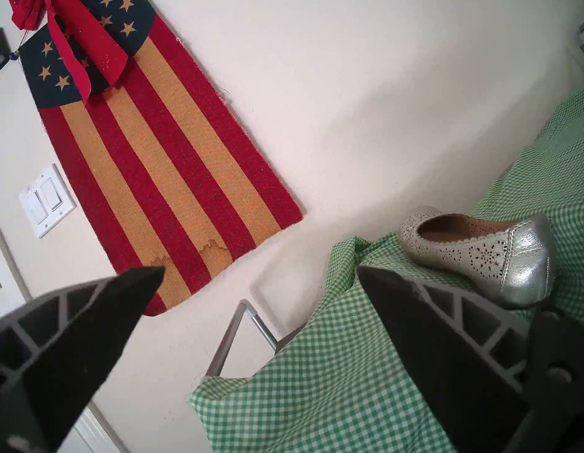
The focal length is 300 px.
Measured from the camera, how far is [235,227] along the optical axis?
1.720ft

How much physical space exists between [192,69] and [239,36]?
112mm

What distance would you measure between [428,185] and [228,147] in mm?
353

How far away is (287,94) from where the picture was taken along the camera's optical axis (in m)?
0.524

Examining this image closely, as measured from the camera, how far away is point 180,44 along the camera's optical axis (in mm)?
520

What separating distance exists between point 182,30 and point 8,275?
25.18 inches

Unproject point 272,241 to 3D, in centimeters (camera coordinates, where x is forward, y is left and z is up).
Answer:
(52.9, 3.2, -2.7)

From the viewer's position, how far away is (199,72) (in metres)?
0.519

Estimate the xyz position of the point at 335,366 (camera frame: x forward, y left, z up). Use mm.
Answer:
(248, -36, -112)

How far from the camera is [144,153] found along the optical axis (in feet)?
1.725

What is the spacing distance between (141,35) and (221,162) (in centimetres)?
32.5

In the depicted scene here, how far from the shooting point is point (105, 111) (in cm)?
52.7

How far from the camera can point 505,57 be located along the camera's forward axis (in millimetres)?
508

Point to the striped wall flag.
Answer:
(165,152)

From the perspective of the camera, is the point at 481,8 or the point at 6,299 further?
the point at 6,299

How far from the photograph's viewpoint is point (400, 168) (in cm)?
52.0
